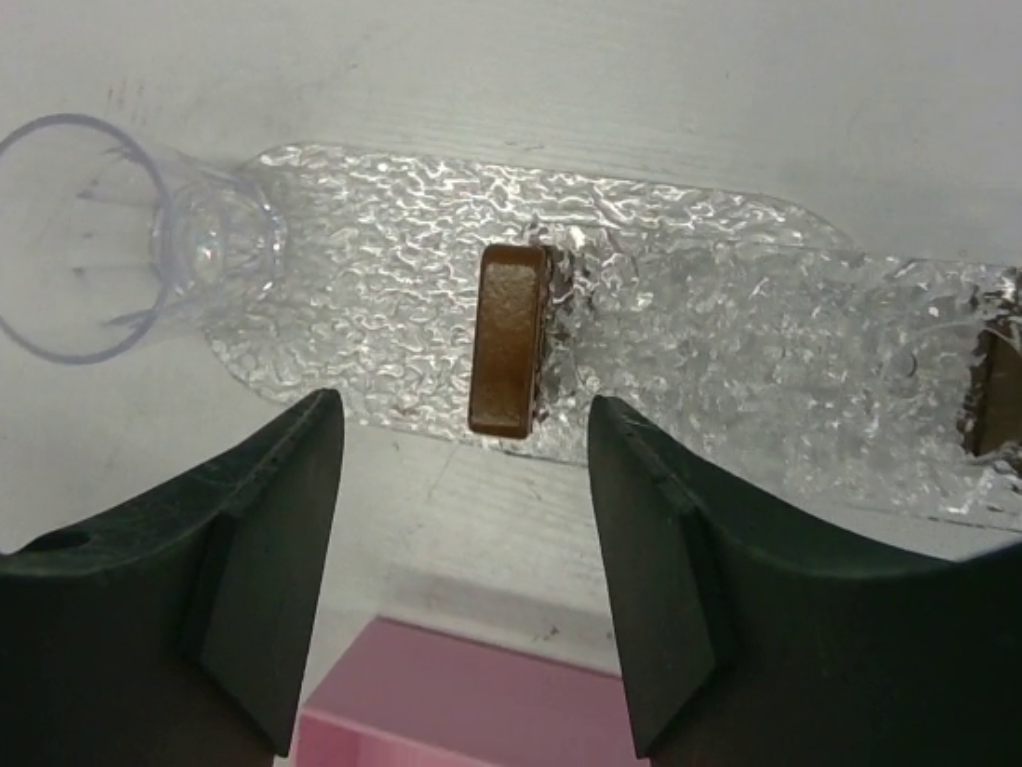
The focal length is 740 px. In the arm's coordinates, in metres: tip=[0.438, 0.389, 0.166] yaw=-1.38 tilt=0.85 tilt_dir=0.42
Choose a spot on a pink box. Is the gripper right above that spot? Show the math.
Pink box: at (412, 697)
Where the gripper would land: (528, 366)
Offset right in the image ≈ -0.049 m
Offset up in the image ≈ -0.132 m
Image right, in the arm's axes = (cos(yaw), sin(yaw)) = (cos(-1.38), sin(-1.38)) = (0.190, -0.982)
Image up, in the arm's axes = (-sin(yaw), cos(yaw)) = (0.982, 0.190)
Move = offset right · image right + offset up · image up = -0.049 · (0.190, -0.982) + (-0.132) · (0.982, 0.190) = (-0.139, 0.023) m
New position = tip + move = (0.438, 0.389) + (-0.139, 0.023) = (0.299, 0.412) m
Length of the move = √((-0.139)² + 0.023²) = 0.141 m
Lined up (within 0.02 m)? 0.141 ≥ 0.02, so no
